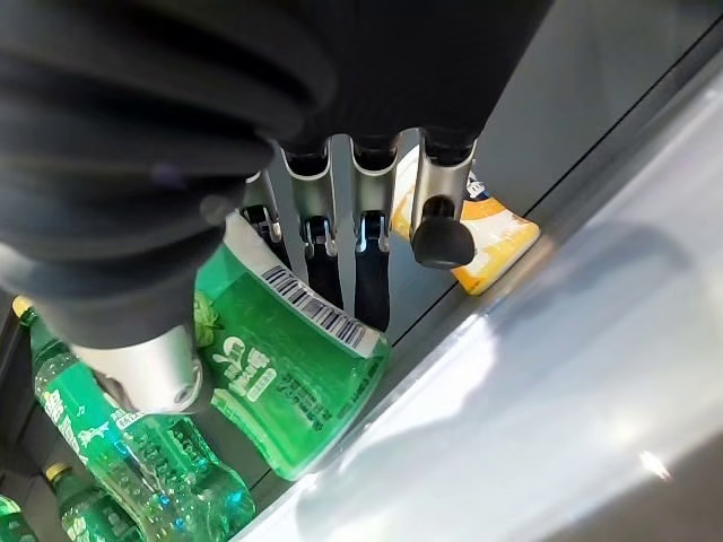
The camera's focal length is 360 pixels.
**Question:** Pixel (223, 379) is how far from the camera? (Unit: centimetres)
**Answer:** 10.8

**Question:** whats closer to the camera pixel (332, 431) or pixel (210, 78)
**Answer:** pixel (210, 78)

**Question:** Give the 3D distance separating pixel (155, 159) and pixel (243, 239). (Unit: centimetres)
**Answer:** 7.3

